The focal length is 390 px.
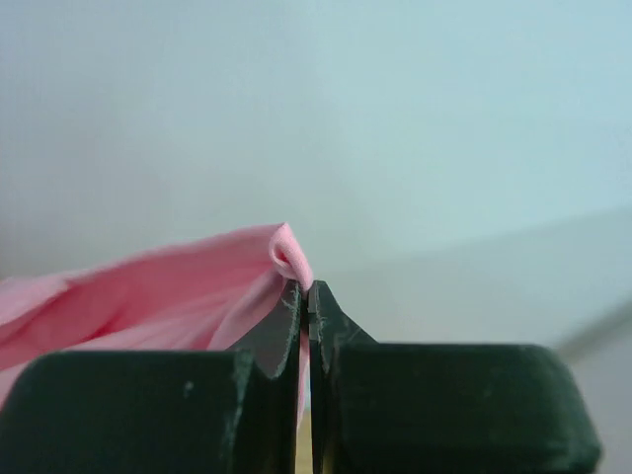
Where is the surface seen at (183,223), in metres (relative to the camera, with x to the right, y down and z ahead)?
(-0.165, -0.019, 0.477)

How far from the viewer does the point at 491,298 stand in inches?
27.20

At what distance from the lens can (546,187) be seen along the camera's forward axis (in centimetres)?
53.8

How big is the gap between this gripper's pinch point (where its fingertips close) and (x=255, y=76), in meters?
0.294

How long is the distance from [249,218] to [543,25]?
1.269 feet

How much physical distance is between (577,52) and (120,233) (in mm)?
566

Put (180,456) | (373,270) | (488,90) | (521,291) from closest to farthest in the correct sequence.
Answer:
(180,456), (488,90), (373,270), (521,291)

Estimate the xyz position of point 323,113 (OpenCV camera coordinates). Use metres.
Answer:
(0.007, -0.135, 0.414)

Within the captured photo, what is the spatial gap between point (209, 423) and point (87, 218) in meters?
0.497

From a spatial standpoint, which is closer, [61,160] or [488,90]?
[61,160]

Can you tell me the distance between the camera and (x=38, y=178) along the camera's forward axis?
0.410 m

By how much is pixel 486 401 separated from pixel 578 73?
21.09 inches

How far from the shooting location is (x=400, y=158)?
0.470m

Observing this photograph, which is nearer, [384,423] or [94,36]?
[384,423]

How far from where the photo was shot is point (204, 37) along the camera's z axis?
346 mm

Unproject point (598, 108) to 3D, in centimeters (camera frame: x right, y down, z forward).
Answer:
(34.6, -16.1, 47.1)

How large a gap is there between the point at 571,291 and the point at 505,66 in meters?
0.492

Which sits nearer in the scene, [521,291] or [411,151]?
[411,151]

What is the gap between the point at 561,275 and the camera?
67.5 centimetres

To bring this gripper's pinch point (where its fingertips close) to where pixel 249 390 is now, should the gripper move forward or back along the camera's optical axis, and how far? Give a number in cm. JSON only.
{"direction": "back", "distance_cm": 11.5}

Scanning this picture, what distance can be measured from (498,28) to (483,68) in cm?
3.9

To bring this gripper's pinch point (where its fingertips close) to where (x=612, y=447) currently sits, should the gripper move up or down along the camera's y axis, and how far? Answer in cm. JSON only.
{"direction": "down", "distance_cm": 37.7}

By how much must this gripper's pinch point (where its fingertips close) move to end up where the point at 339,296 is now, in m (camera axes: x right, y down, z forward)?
(0.039, 0.074, 0.472)

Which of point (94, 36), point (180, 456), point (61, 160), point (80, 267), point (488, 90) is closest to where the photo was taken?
point (180, 456)

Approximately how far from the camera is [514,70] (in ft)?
1.387

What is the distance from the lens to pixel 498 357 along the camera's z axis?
34 mm

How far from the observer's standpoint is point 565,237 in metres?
0.613
